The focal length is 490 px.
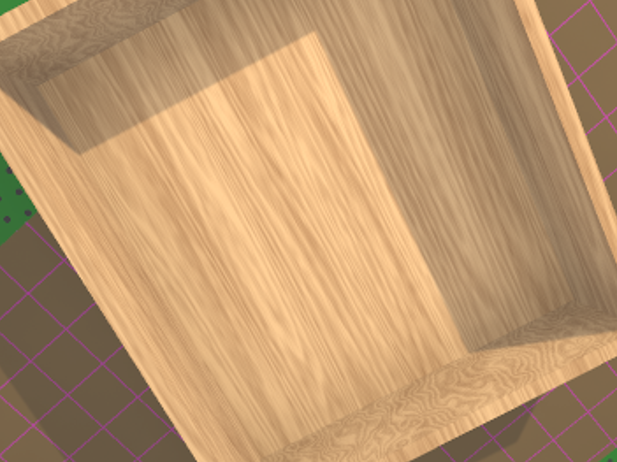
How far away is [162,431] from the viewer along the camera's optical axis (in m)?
0.24

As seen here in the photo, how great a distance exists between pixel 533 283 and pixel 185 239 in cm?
17.1

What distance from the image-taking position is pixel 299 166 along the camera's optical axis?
23.1cm

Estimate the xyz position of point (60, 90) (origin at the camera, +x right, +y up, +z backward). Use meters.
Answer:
(-0.107, 0.060, -0.224)

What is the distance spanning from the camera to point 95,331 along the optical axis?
23.8 centimetres

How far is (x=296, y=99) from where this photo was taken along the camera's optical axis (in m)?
0.23

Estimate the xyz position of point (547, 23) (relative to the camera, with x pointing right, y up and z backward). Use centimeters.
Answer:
(11.0, 9.5, -23.2)

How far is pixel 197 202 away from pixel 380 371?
0.12 m

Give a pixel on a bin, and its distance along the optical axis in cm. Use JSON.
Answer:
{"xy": [313, 194], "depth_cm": 23.2}

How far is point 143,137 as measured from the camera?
227mm

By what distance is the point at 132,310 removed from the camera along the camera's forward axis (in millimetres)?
195

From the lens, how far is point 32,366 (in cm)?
23.9

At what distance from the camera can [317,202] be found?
0.23 meters
